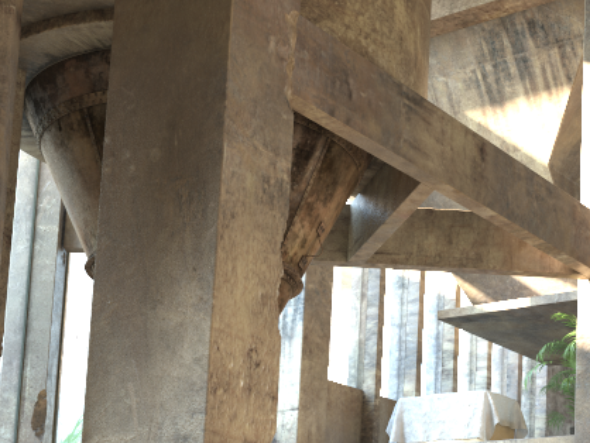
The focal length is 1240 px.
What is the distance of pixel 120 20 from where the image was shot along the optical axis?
8740 millimetres

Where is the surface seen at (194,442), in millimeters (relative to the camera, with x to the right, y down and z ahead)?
(-597, 1278, 7223)

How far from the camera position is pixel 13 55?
8.60m

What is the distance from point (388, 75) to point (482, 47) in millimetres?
5797

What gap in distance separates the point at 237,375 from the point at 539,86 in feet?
31.5

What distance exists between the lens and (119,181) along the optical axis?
8.31 metres

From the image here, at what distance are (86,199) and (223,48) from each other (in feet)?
11.9

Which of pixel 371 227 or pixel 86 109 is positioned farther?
pixel 371 227

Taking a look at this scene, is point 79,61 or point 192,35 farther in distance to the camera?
point 79,61

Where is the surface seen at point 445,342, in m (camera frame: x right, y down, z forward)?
(2.28, 1.80, 18.84)

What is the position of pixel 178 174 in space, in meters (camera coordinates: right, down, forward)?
(-0.71, -0.27, 7.95)

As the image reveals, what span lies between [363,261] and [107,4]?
4.42 metres

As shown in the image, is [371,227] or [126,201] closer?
[126,201]

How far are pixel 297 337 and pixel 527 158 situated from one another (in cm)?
380

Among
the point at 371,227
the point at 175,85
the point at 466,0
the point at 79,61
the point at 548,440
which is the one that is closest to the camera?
the point at 175,85

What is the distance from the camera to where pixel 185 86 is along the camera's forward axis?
26.7ft

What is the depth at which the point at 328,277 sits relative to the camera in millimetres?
16790

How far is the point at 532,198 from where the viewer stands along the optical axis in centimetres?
1251

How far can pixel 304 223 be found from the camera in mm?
11320

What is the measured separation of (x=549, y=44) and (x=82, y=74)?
696 cm

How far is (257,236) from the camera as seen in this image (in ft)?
25.8

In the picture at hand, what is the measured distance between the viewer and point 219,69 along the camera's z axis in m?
7.96

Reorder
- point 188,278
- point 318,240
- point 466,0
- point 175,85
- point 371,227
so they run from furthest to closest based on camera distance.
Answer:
point 466,0 → point 371,227 → point 318,240 → point 175,85 → point 188,278
